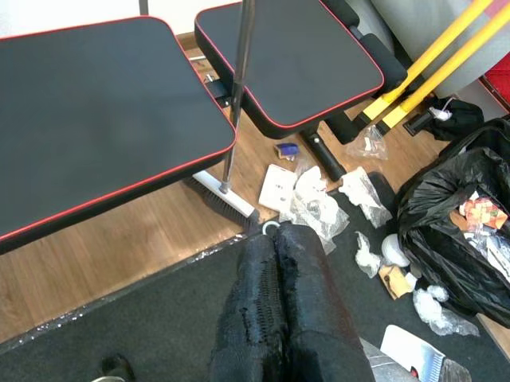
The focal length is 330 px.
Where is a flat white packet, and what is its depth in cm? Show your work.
Pixel: (279, 184)
Endpoints: (263, 184), (293, 193)
Size in the image = √((293 - 263)² + (193 - 184)²) = 31 px
Real size ≈ 9.0 cm
Depth = focal length × real size / size in the image = 330 × 9.0 / 31 = 95.8 cm
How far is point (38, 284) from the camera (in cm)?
67.8
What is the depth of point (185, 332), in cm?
73.9
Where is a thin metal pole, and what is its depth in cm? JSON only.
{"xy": [240, 87], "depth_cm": 45.7}
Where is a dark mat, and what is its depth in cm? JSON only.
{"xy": [120, 335], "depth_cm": 69.2}
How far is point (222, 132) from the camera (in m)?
0.46
